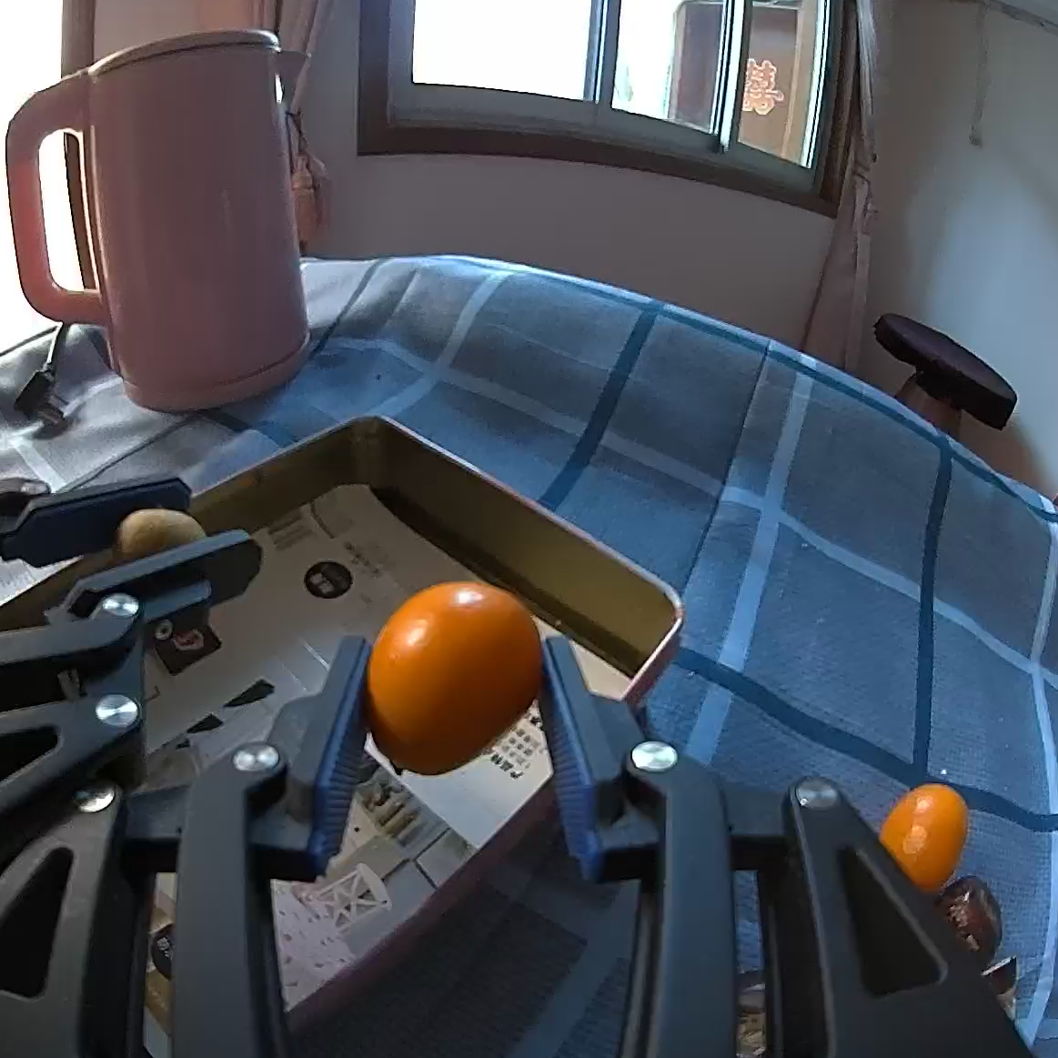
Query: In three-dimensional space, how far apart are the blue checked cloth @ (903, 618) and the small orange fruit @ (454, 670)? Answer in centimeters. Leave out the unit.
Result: 24.4
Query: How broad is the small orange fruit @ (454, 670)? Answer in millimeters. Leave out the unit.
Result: 39
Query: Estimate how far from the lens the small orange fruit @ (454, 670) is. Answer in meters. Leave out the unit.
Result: 0.097
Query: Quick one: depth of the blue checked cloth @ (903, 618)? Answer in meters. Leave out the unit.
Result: 0.200
